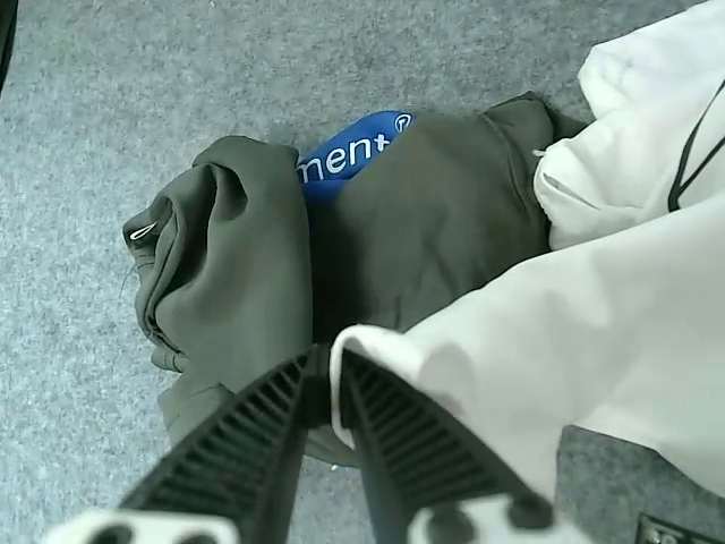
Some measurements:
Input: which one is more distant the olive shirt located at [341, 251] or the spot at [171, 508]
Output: I think the olive shirt located at [341, 251].
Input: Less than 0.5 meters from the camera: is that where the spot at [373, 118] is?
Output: Yes.
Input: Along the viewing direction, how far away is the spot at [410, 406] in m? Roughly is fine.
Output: Roughly 0.10 meters from the viewpoint.
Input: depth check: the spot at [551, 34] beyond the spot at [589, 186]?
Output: Yes.
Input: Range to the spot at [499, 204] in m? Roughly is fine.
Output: About 0.21 meters from the camera.
